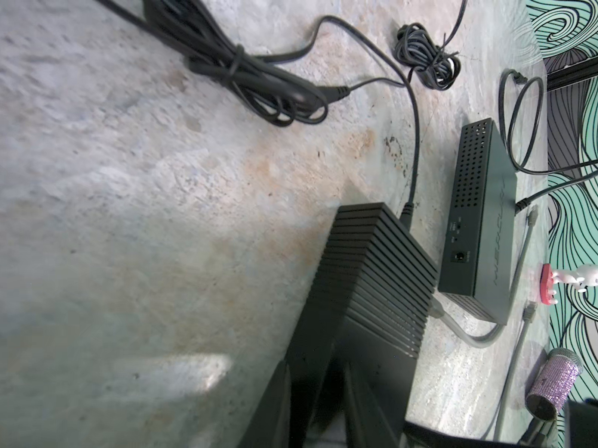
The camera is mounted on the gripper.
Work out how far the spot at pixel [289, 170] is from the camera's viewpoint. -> approximately 0.11 metres
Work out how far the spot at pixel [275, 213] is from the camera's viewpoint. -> approximately 0.11 metres
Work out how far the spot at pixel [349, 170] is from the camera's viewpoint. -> approximately 0.14 metres
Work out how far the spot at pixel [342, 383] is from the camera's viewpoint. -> approximately 0.09 metres
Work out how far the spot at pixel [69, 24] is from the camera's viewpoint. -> approximately 0.07 metres
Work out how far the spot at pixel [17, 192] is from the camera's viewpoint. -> approximately 0.07 metres
